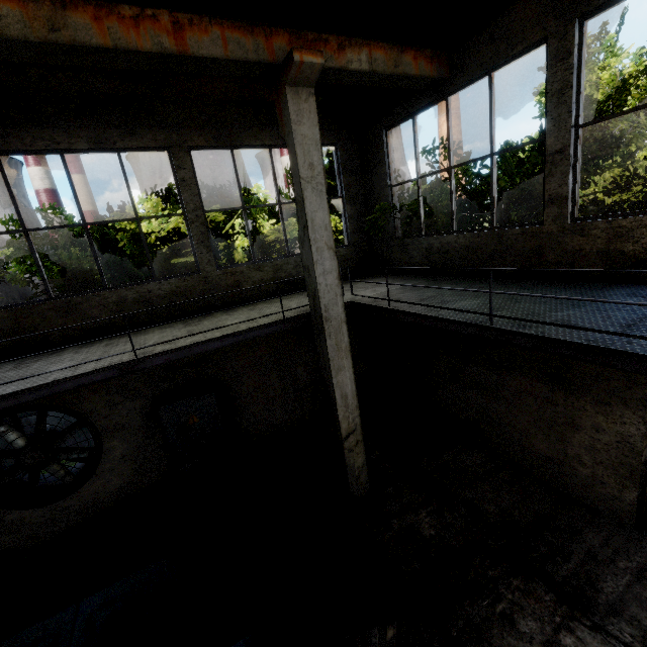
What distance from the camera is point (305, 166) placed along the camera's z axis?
5.03 m

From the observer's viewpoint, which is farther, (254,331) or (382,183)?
(382,183)

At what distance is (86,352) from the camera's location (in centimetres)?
566

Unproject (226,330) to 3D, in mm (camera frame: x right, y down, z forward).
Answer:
(-1682, 114, 5637)

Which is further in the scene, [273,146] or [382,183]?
[382,183]

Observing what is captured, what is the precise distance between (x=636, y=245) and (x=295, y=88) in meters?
5.24

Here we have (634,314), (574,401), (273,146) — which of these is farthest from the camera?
(273,146)

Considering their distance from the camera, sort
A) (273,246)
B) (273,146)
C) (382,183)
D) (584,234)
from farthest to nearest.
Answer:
(273,246)
(382,183)
(273,146)
(584,234)

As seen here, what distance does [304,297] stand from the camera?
297 inches

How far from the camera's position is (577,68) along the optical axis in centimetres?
448

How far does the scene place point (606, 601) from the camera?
14.5 feet

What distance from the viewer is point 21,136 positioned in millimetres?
5641

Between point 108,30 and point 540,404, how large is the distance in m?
8.55

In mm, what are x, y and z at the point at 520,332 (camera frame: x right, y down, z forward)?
(2117, 93, 3482)

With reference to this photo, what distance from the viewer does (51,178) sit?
2477 inches

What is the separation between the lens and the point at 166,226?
449 inches

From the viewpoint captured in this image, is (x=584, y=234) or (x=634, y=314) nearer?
(x=634, y=314)

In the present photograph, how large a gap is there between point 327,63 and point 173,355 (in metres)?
5.10

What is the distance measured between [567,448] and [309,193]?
6.42m

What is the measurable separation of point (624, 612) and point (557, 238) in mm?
5273

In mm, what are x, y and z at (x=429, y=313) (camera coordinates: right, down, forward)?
(1524, -139, 4668)

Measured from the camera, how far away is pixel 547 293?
473 cm

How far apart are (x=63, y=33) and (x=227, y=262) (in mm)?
10073
